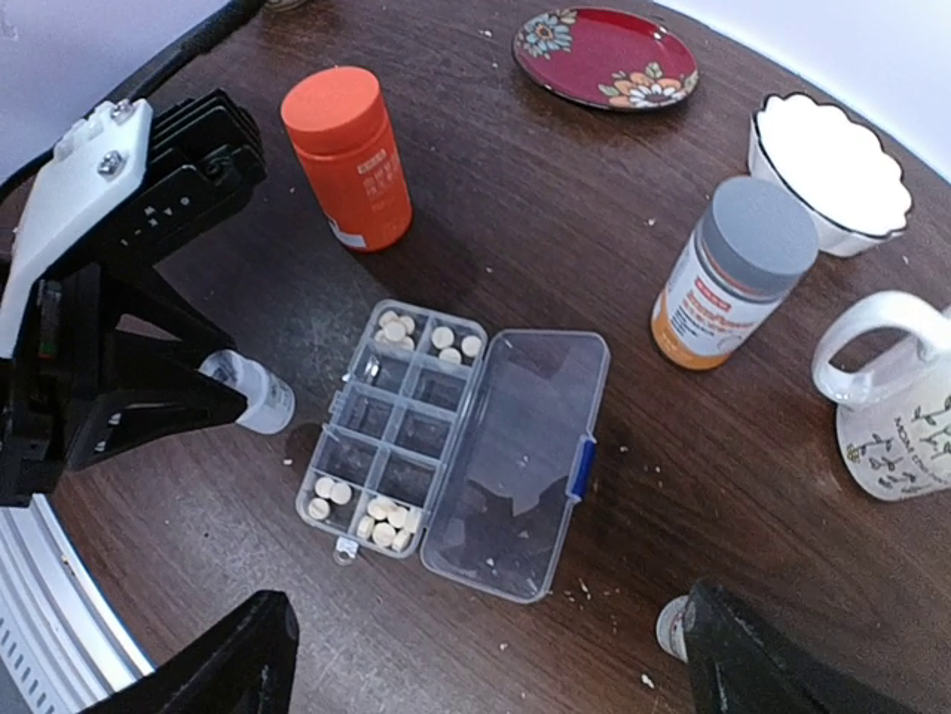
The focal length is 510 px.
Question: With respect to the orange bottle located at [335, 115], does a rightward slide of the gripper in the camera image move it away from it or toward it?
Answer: away from it

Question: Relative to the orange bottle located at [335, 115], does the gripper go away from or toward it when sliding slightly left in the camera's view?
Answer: toward

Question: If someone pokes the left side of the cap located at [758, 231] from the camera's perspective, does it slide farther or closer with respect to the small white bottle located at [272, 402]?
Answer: farther

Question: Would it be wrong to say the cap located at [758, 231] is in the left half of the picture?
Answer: yes

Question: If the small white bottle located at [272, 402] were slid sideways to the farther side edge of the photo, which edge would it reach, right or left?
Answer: right

